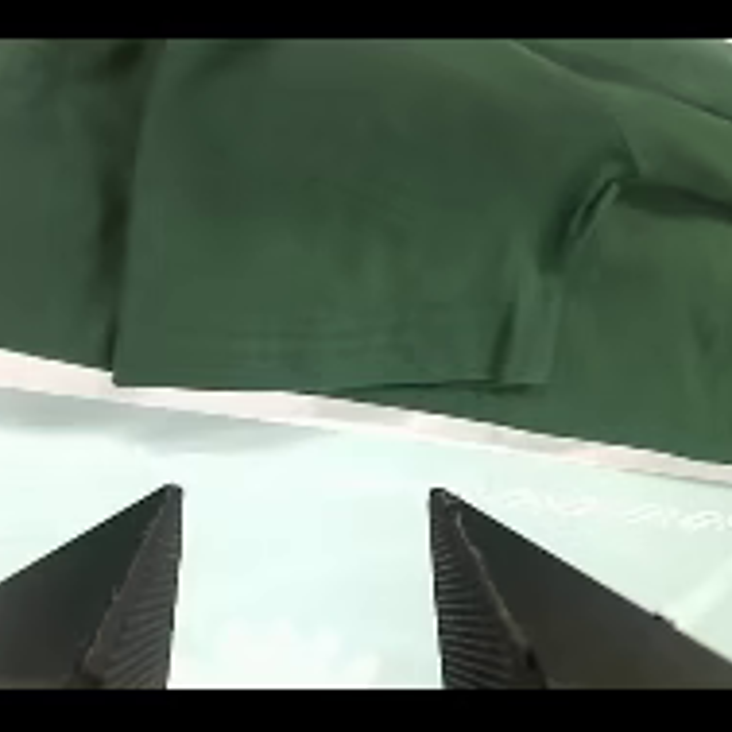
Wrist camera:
Q: Give an estimate of the distance between the surface at (718, 567) and the surface at (183, 458). [cm]
A: 25.4cm
Q: How far away from the viewer does the surface at (183, 458) sit, in cm?
A: 31.7cm
Q: Would you say the surface at (377, 559) lies more than 87cm from where the camera is? Write 1 for yes and 0 for no.
A: 0
Q: Can you tell how far the surface at (381, 524) is from the camera, in cm?
A: 35.2cm
Q: Estimate how far from the lens the surface at (114, 249) is. [cm]
A: 29.9cm
Q: I'm wondering how far the surface at (32, 474) is from the surface at (114, 249). [cm]
A: 7.7cm
